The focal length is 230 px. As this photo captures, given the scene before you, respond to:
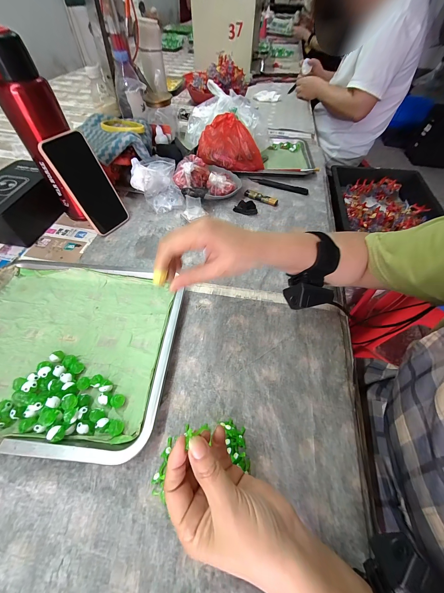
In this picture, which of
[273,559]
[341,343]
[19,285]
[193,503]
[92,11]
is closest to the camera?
[273,559]

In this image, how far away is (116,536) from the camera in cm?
21.7

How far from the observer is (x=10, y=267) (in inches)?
14.96

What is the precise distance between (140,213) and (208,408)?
0.420 meters

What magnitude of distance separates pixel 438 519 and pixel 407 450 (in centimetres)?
5.3

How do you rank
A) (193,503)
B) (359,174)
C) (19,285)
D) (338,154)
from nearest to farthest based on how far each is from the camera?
(193,503) < (19,285) < (359,174) < (338,154)

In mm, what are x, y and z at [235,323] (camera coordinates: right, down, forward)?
(20, 41, 352)

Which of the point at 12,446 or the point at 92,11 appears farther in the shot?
the point at 92,11

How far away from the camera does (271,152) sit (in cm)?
66.1

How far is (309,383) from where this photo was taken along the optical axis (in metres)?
0.298

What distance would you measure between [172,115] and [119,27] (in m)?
0.192

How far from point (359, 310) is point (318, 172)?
0.484m

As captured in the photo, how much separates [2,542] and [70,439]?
0.090m

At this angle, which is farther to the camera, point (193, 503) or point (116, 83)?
point (116, 83)

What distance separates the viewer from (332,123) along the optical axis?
945 millimetres

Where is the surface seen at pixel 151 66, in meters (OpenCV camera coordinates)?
(-0.221, -0.719, 0.721)

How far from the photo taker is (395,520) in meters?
0.266

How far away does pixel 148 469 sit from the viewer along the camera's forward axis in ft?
0.815

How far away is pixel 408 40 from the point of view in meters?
0.707

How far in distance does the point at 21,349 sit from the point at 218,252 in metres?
0.317

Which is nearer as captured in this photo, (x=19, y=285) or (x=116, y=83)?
(x=19, y=285)

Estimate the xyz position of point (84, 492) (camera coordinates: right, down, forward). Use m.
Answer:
(-0.139, 0.198, 0.233)

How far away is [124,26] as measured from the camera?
20.04 inches
